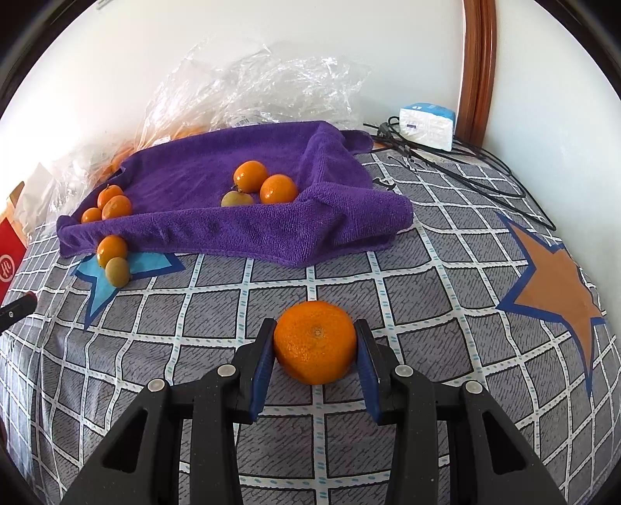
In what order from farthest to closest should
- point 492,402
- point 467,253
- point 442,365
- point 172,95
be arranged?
point 172,95 > point 467,253 > point 442,365 > point 492,402

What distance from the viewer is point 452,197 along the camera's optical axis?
21.5cm

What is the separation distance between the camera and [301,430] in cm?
9.3

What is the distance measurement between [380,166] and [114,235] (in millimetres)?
281

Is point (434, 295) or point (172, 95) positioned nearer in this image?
point (434, 295)

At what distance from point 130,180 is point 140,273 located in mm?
223

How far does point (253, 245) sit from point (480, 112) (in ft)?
1.791

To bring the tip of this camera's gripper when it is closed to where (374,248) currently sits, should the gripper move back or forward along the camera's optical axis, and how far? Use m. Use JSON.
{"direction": "forward", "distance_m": 0.036}

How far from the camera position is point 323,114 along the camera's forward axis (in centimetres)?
35.1

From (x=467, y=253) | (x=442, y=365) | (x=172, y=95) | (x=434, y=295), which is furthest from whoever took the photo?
(x=172, y=95)

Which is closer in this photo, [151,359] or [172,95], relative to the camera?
[151,359]

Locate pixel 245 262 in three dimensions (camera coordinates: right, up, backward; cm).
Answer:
(-4.9, 0.2, -16.6)

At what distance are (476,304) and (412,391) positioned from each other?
0.311 feet

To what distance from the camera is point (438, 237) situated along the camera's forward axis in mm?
169

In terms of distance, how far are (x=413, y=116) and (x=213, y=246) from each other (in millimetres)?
340

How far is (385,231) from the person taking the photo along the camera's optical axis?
146 mm

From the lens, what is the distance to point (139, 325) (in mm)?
132

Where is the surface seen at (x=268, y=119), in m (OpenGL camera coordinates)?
(-0.072, 0.223, -0.314)

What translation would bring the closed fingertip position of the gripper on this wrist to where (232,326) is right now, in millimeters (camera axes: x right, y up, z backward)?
(-50, 0, -4)

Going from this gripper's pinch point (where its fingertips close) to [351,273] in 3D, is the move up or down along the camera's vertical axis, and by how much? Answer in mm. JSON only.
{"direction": "up", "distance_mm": 31}

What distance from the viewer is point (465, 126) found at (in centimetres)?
39.1

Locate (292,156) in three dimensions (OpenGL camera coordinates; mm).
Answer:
(-29, 134, -275)

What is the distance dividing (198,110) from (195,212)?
34.6 cm

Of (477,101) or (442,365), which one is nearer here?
(442,365)

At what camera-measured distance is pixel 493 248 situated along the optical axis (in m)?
0.162

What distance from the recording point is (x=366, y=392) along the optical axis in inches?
3.10

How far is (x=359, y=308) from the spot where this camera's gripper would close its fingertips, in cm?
2.8
